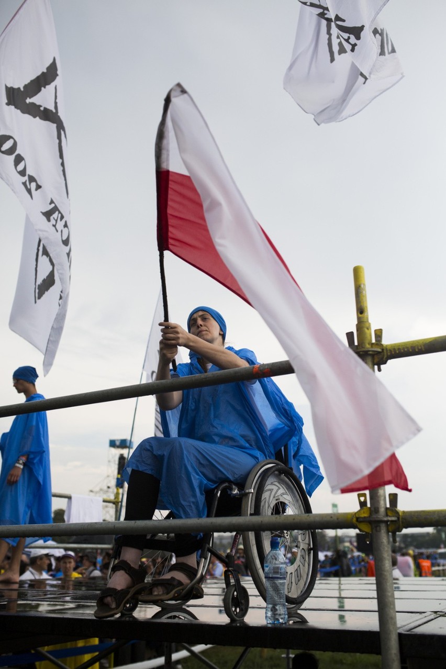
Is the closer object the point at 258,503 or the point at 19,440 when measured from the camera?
the point at 258,503

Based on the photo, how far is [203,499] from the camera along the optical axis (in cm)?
232

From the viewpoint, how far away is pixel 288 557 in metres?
2.51

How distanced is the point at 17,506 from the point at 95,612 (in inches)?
105

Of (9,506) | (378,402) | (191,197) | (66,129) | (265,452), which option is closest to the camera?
(378,402)

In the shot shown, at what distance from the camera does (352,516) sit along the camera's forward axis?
1605 mm

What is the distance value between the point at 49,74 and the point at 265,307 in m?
2.75

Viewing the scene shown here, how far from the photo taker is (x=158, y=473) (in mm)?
2404

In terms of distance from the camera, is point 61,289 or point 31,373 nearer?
point 61,289

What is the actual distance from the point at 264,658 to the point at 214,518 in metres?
8.75

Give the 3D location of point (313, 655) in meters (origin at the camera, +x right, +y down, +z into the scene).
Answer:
(0.38, 1.35, 2.42)

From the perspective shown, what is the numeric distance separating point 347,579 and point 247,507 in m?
4.69

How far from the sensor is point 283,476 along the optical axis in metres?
2.65

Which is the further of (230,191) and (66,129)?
(66,129)

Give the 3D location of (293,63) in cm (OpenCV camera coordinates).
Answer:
(56, -215, 458)

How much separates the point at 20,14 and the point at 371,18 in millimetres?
2347

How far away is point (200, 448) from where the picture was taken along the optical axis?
2375mm

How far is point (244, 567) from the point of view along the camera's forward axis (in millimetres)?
12719

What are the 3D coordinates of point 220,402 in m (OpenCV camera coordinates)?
(-0.01, 0.33, 2.78)

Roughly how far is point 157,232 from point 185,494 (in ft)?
3.44

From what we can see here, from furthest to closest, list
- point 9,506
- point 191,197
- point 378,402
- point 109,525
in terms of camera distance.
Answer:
point 9,506
point 191,197
point 109,525
point 378,402

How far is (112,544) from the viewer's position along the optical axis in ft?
26.2

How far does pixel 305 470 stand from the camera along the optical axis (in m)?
3.03
